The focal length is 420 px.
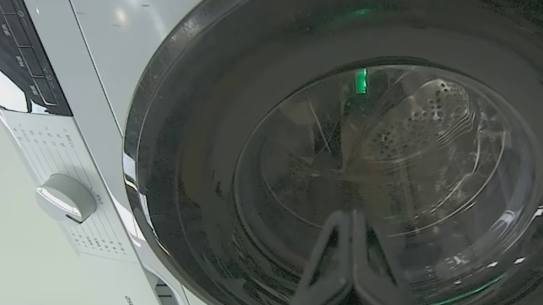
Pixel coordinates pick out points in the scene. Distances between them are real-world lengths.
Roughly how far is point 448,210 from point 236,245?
0.816 feet

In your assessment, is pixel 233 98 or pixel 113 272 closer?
pixel 233 98

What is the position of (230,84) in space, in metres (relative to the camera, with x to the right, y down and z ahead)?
(-0.029, -0.050, 0.327)

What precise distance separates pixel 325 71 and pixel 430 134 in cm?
16.3

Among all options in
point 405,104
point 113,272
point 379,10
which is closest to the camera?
point 379,10

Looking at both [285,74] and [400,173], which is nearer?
[285,74]

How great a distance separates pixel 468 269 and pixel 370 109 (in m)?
0.239

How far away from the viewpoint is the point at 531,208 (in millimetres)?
390

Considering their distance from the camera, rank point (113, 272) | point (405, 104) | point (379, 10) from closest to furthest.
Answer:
1. point (379, 10)
2. point (405, 104)
3. point (113, 272)

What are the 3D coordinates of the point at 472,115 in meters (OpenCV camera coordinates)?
(0.190, -0.037, 0.376)

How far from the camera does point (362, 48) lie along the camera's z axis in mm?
300

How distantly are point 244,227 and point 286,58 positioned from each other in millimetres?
203

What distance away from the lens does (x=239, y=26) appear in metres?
0.294

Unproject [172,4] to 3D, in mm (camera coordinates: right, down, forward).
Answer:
(-71, -108, 338)

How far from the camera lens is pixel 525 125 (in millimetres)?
335

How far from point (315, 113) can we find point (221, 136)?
0.086 meters

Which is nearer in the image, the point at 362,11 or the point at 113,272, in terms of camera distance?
the point at 362,11

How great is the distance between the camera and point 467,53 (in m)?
0.291

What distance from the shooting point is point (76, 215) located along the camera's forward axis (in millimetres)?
482

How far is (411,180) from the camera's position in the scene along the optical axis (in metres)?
0.454

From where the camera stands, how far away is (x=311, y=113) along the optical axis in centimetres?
37.7

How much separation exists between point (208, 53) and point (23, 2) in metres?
0.173

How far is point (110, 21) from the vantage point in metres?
0.359
